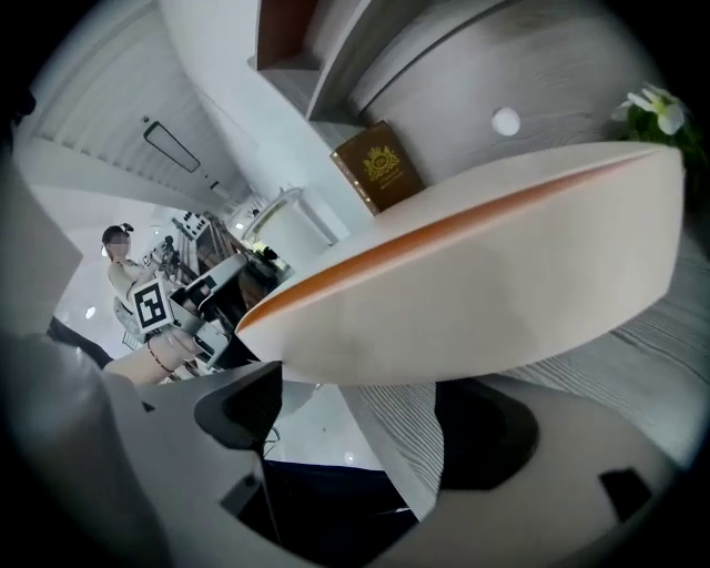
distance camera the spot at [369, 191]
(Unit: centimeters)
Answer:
Roughly 35.8 centimeters.
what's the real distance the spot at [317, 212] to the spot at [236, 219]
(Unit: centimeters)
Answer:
About 445.0 centimeters, straight-line.
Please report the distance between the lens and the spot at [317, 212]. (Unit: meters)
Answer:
Roughly 1.420 meters.
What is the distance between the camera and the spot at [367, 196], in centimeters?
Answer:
Its depth is about 36.6 centimeters.
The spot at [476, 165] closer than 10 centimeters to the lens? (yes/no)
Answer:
no
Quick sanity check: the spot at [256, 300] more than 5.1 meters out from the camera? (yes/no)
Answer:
no
